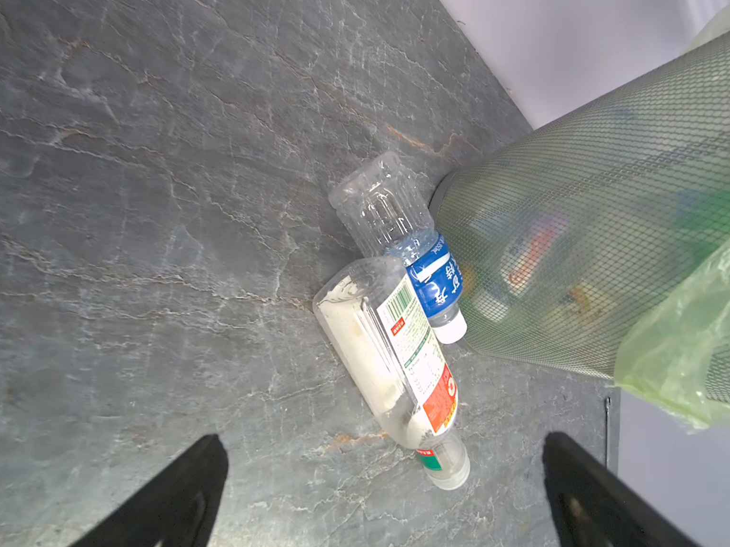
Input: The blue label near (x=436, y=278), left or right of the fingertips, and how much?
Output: 4.8 cm right
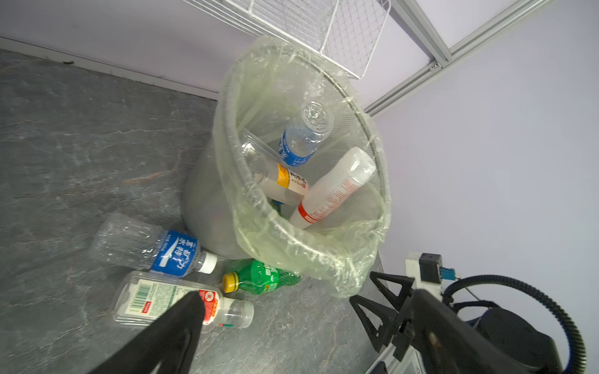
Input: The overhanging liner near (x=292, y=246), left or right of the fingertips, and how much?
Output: 0.9 cm left
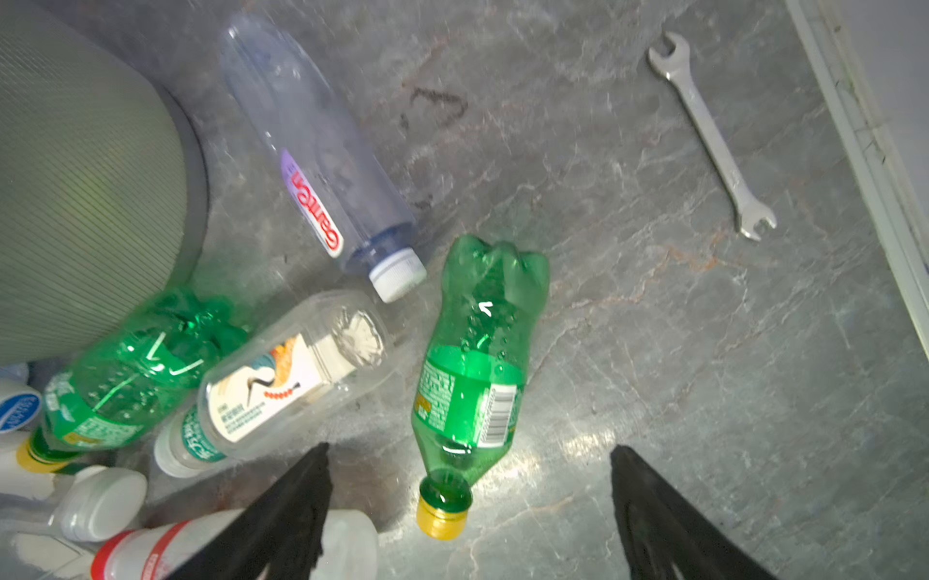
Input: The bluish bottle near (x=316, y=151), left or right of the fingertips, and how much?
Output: 9.3 cm left
